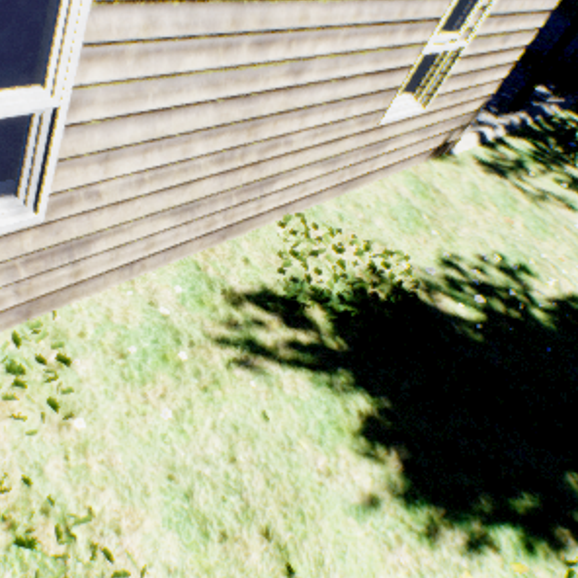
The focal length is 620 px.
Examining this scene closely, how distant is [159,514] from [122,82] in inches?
98.1

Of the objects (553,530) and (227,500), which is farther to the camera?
(553,530)

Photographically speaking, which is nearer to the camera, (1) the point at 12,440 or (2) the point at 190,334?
(1) the point at 12,440

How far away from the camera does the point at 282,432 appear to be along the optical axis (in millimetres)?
4512

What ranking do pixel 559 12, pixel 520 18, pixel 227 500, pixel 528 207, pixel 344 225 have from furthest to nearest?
1. pixel 559 12
2. pixel 528 207
3. pixel 520 18
4. pixel 344 225
5. pixel 227 500

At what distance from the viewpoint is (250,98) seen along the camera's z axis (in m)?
4.34

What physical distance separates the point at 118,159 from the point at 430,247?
4.37 meters

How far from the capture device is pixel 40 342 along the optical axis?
4103 millimetres

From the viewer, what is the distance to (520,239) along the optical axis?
8.25 meters

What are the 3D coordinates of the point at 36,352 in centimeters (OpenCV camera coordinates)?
(-172, 43, 404)

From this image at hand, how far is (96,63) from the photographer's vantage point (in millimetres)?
3008

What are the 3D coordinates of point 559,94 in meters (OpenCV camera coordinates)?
(5.46, -4.07, 13.83)

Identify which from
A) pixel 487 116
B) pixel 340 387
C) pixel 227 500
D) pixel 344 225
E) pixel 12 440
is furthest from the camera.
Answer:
pixel 487 116

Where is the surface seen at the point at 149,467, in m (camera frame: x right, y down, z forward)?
(-0.89, 1.11, 3.85)

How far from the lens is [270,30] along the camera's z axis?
155 inches

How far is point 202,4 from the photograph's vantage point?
3.30m

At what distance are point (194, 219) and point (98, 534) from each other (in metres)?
2.49

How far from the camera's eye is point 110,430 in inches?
154

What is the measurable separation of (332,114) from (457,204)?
325cm

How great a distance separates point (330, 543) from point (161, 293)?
86.1 inches

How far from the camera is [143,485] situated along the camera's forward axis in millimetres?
3759

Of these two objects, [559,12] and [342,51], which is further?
[559,12]

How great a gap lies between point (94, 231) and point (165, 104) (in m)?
0.99
